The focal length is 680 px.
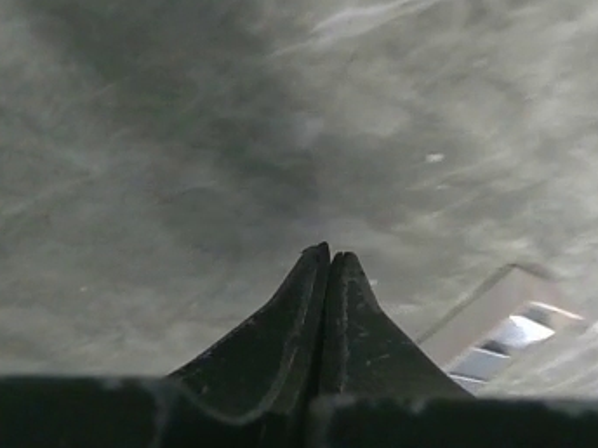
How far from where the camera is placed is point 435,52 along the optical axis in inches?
5.09

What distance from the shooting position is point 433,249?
181mm

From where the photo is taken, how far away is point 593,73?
14.8cm

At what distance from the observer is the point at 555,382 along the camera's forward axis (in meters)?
0.290

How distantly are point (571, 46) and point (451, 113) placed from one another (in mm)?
30

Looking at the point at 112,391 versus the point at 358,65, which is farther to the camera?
the point at 358,65

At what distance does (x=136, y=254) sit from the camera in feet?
0.479

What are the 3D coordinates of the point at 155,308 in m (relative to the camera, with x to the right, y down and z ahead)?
(-0.033, 0.019, 0.162)

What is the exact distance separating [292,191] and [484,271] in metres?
0.079

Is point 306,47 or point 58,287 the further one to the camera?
point 58,287

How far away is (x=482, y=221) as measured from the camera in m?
0.178

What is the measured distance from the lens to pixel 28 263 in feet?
0.454

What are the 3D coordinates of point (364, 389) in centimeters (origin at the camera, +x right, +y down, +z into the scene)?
(0.7, 1.8, 7.6)

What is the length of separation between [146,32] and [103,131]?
0.021m

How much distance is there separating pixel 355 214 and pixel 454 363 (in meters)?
0.078

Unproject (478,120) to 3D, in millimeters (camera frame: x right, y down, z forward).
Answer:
(40, -23, 148)

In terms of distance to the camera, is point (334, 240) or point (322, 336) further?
point (334, 240)

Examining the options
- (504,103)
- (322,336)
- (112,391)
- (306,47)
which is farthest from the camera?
(504,103)

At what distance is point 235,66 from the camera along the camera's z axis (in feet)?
0.387

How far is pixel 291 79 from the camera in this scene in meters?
0.123

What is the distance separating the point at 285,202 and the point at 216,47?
0.144 ft

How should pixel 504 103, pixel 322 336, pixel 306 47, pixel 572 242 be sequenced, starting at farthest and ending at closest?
pixel 572 242 → pixel 504 103 → pixel 306 47 → pixel 322 336
